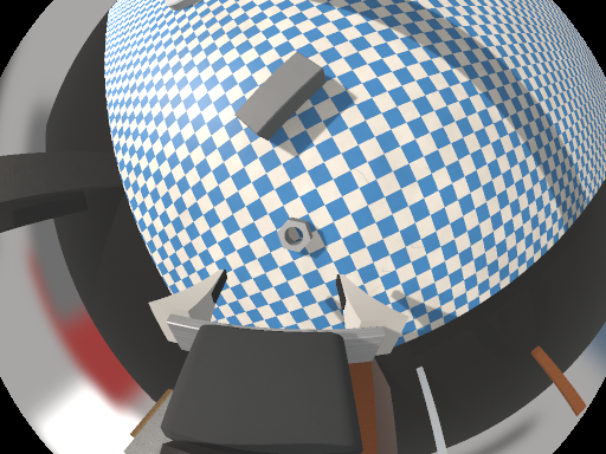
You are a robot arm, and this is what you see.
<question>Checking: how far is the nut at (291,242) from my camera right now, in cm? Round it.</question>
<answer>I'd say 18 cm.</answer>
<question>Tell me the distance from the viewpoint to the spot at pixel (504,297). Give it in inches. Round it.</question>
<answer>About 36 in.</answer>
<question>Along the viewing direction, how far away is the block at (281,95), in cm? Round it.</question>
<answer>Maybe 14 cm.</answer>
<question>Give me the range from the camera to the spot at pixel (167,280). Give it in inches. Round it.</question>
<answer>Close to 9 in.</answer>
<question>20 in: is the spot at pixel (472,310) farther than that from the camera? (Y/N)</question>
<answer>Y.</answer>
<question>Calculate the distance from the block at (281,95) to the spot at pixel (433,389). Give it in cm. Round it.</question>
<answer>Around 213 cm, point to point.</answer>
